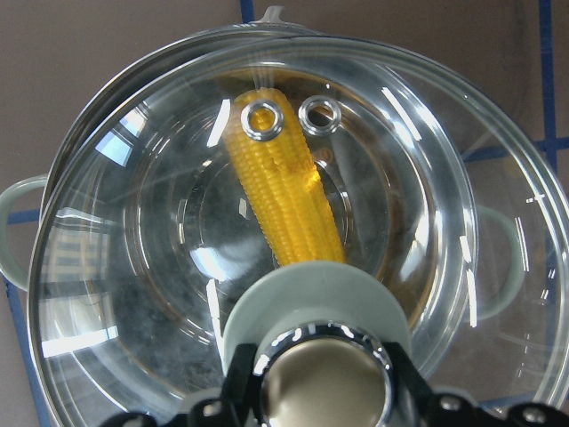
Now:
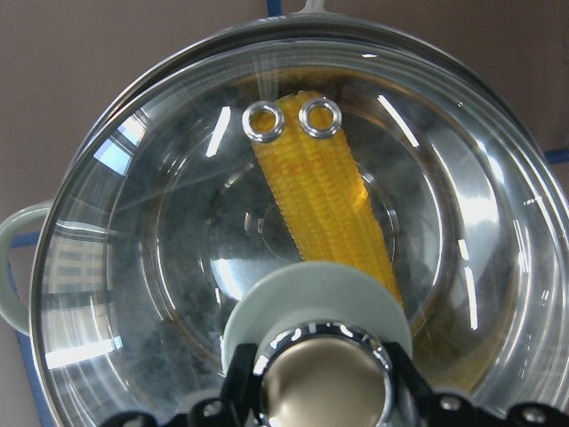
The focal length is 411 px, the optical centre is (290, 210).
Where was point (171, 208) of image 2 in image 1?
[148, 186]
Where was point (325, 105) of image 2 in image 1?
moved
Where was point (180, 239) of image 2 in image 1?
[157, 215]
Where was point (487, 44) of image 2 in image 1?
[435, 50]
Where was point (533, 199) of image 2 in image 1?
moved
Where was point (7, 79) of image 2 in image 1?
[5, 71]
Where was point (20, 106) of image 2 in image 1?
[16, 95]
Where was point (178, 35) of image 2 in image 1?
[160, 35]
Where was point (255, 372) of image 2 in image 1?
moved
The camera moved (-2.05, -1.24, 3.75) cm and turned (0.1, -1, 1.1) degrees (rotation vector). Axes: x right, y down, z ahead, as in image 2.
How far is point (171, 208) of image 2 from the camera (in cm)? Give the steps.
Same point in image 1: (148, 186)
Lens distortion: small
With the camera's turn undone = (148, 186) rotated by (-0.1, 1, -1.1) degrees = (156, 190)
Parallax in y = 190 − 208 = -18 px
Pixels from centre = 190 − 210 = -20 px
Depth = (focal length × move down − pixels from centre × move ahead) / parallax = (411 × (-1.24) − (-20) × 3.75) / (-18) = (-509.64 − (-75)) / (-18) = -434.64 / (-18) = 24.1 cm
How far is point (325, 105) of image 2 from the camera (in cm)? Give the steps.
Same point in image 1: it moved, so can't triangulate
Depth by eye ≈ 21.5 cm
